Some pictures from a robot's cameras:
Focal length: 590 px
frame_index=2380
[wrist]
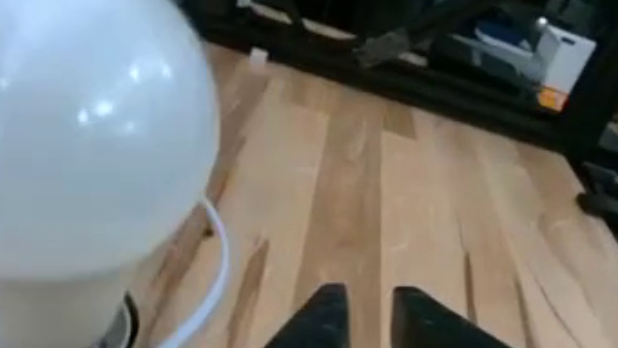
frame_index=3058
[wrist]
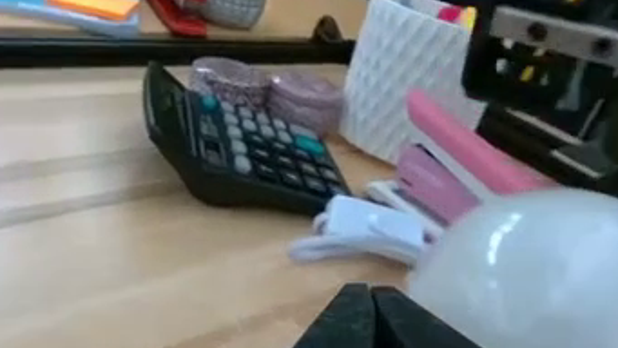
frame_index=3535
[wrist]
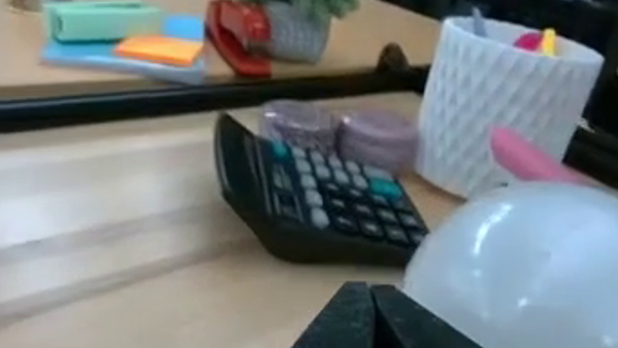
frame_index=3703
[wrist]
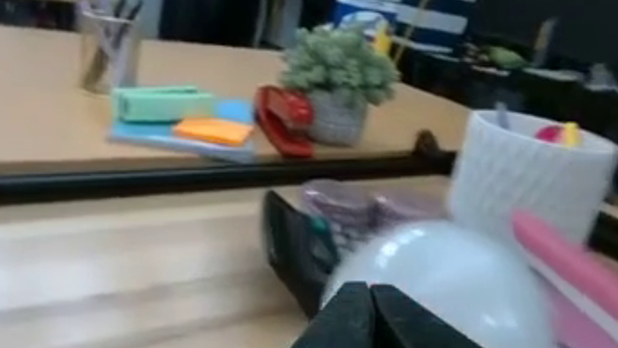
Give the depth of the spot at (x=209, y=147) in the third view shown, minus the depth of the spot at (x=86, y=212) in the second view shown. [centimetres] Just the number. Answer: 14.8
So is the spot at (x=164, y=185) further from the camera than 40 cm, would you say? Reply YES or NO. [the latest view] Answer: YES.
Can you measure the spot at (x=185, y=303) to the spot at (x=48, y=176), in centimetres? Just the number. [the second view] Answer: 12.5
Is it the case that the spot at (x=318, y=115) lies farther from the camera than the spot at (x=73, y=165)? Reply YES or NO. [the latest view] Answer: YES.
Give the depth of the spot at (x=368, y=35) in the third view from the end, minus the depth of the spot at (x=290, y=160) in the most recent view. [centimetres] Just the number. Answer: -17.9
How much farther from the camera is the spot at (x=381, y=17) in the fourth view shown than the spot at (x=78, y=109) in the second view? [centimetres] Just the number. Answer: 62.3
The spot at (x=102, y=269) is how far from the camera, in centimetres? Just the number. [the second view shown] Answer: 27.7
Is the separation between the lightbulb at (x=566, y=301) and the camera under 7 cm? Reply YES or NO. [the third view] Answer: NO.
